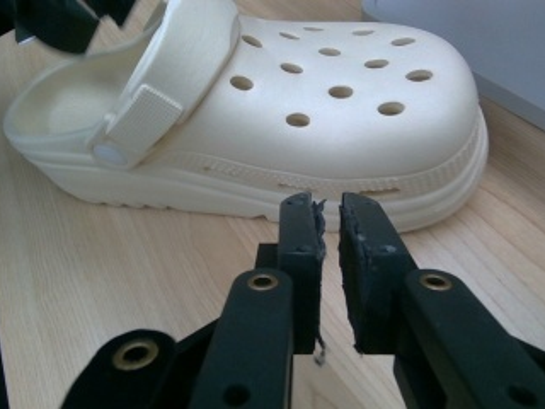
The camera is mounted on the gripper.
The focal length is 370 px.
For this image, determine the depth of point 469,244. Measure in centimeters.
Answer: 16.8 centimeters
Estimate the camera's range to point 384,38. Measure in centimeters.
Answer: 16.3 centimeters
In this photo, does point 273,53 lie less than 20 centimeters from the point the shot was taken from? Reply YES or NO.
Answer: YES
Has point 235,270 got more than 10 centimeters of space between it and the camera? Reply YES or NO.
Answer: YES
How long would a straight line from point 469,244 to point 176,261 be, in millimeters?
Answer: 149 millimeters
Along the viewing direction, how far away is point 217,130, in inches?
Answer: 6.1 inches
